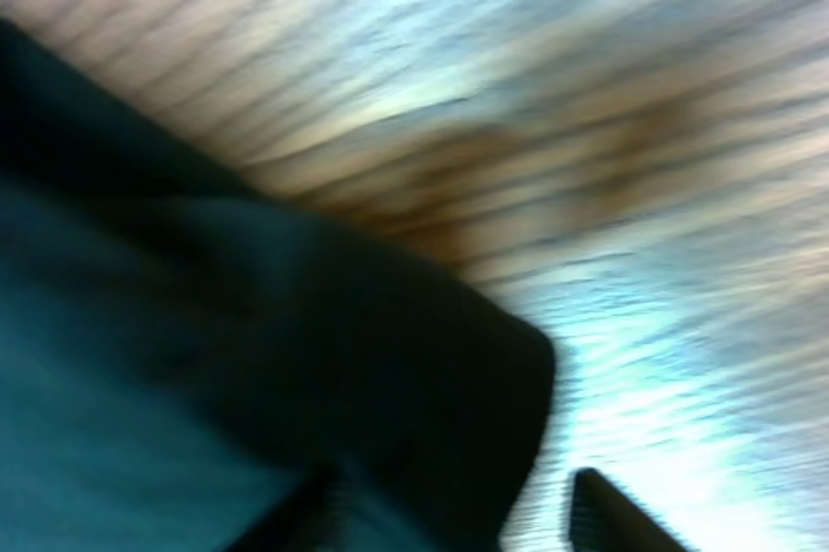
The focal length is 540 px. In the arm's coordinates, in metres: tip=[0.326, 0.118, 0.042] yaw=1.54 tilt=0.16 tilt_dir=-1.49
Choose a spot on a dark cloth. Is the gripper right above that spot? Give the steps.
Dark cloth: at (190, 346)
Where the gripper would land: (481, 367)
Error right in the picture: about -0.074 m
Error up in the picture: about 0.002 m
Picture right, in the arm's axes = (cos(yaw), sin(yaw)) = (cos(1.54), sin(1.54)) = (0.031, 1.000)
Picture up, in the arm's axes = (-sin(yaw), cos(yaw)) = (-1.000, 0.031)
Move = error right * picture right + error up * picture up = -0.074 * (0.031, 1.000) + 0.002 * (-1.000, 0.031) = (-0.004, -0.074) m
Target = tip + move = (0.326, 0.118) + (-0.004, -0.074) = (0.322, 0.044) m
Length of the move = sqrt((-0.004)^2 + (-0.074)^2) = 0.074 m
Lined up (within 0.02 m)? 0.074 >= 0.02, so no
